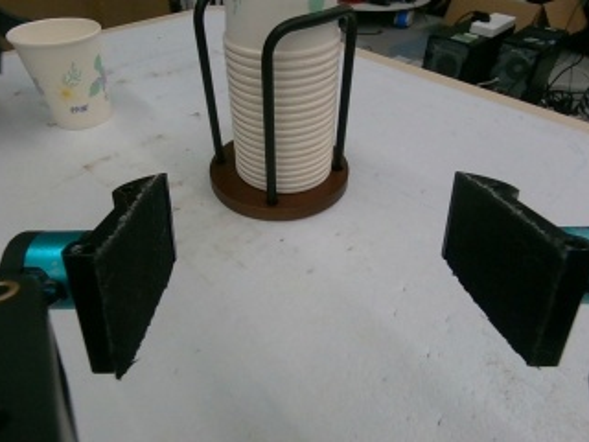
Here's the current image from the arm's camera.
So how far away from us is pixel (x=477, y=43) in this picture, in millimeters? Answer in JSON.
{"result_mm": 1464}

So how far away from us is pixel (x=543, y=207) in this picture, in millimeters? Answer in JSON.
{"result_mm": 296}

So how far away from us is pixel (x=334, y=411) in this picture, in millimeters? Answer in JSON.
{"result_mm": 183}

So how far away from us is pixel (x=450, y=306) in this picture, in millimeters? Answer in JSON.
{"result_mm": 228}

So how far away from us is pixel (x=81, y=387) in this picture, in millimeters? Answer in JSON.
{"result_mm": 185}

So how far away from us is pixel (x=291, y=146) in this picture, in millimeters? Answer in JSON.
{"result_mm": 259}

